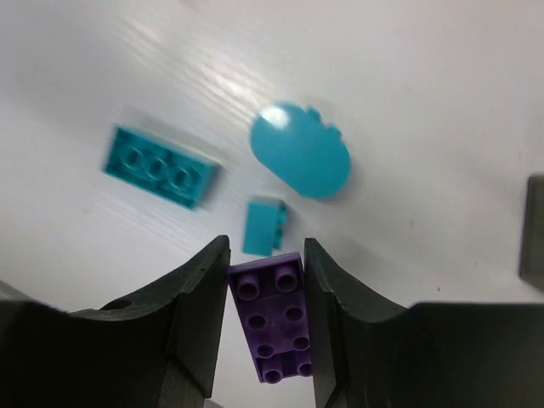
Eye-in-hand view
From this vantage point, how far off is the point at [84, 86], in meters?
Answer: roughly 0.224m
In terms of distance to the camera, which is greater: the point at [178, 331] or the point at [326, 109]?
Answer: the point at [326, 109]
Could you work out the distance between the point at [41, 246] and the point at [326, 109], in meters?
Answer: roughly 0.230m
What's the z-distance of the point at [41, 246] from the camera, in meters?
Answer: roughly 0.245m
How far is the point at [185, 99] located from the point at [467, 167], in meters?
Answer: roughly 0.193m
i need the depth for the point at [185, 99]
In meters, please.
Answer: roughly 0.222m
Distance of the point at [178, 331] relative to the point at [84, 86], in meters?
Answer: roughly 0.216m
